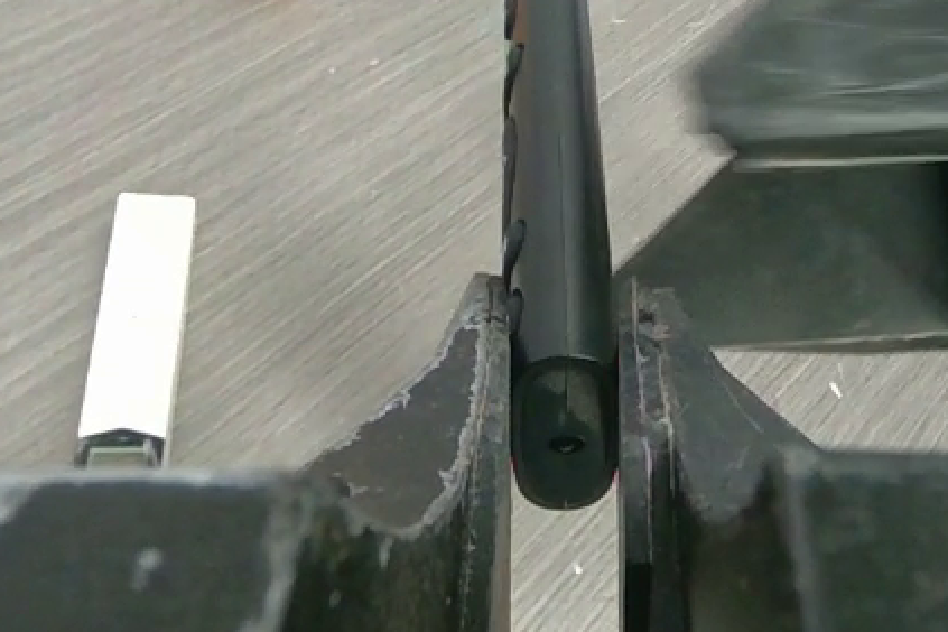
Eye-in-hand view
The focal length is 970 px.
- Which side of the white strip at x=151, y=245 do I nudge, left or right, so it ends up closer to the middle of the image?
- left
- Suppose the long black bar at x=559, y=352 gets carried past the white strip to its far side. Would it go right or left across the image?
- left
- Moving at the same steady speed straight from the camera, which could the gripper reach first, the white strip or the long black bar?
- the long black bar
